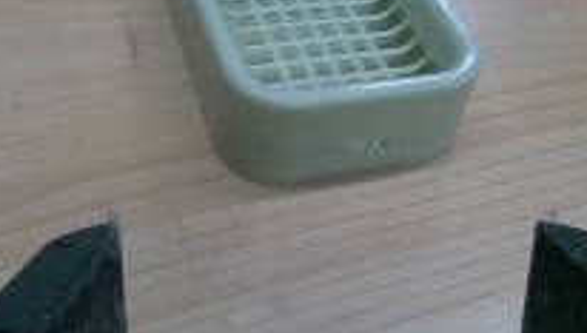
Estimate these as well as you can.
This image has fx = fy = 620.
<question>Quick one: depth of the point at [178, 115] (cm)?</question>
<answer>21.3 centimeters</answer>
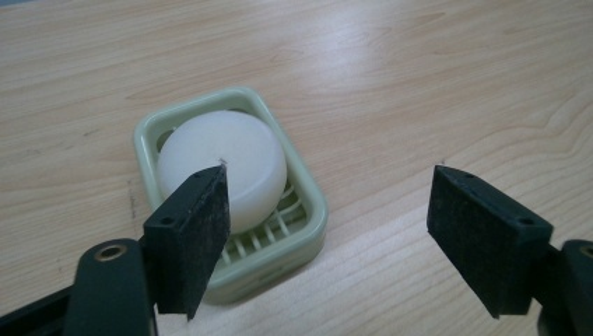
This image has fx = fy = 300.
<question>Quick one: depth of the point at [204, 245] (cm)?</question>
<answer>8.1 centimeters</answer>
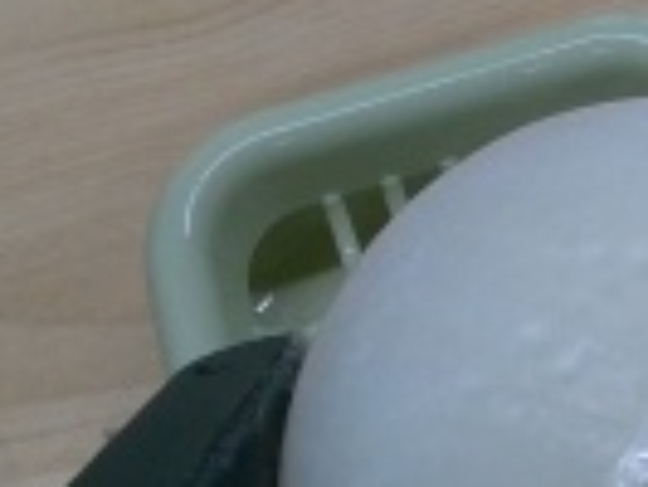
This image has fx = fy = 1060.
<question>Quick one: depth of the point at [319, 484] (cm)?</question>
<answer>7.8 centimeters</answer>
